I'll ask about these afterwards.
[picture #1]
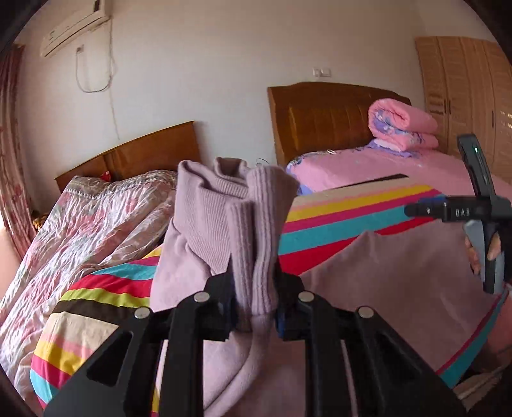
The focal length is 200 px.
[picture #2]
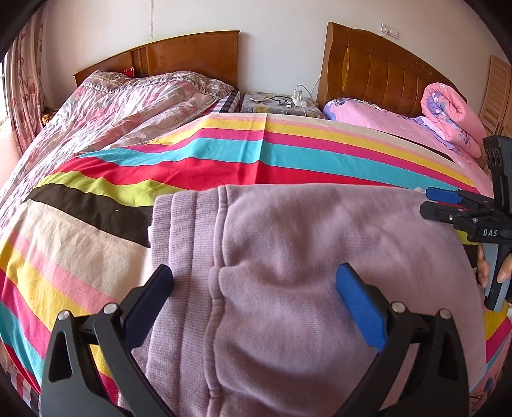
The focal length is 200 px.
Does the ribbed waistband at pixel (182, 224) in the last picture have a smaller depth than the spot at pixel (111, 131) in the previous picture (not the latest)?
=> Yes.
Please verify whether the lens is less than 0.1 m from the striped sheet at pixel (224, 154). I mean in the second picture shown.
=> No.
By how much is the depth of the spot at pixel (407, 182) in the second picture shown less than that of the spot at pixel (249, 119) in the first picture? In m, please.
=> 1.19 m.
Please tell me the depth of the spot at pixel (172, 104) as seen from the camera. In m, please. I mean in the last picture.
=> 0.82 m.
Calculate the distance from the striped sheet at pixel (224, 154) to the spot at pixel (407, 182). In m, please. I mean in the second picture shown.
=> 0.31 m.
